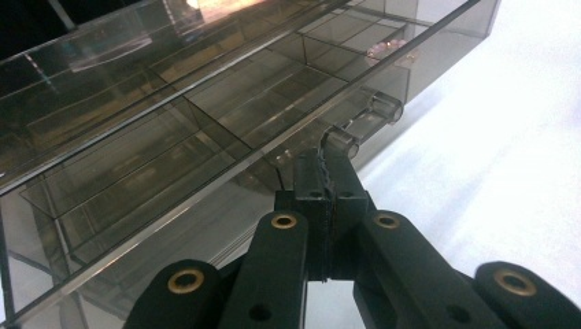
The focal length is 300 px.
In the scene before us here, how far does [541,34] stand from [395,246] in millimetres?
344

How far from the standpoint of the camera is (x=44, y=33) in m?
1.23

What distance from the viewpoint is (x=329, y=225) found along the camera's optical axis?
0.255 ft

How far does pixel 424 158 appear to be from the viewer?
0.676 ft

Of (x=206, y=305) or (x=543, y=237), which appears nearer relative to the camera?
(x=206, y=305)

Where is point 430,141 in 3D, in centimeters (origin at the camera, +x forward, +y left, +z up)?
(21.6, -10.2, 1.7)

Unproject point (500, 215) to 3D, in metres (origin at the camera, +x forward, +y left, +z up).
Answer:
(0.169, -0.121, -0.029)

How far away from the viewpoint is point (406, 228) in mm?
70

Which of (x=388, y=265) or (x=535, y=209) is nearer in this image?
(x=388, y=265)

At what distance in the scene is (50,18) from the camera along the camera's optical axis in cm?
121.5

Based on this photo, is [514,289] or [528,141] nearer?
[514,289]

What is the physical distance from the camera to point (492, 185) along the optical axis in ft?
0.60

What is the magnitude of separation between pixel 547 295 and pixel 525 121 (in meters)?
0.21

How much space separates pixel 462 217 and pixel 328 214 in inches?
5.23

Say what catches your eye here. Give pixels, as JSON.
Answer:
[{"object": "drawer box", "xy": [171, 117]}, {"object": "clear drawer handle", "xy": [359, 125]}]

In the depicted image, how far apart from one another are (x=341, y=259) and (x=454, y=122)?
19.1 cm

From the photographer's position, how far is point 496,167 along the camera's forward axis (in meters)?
0.19

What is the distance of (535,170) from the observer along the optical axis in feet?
0.61
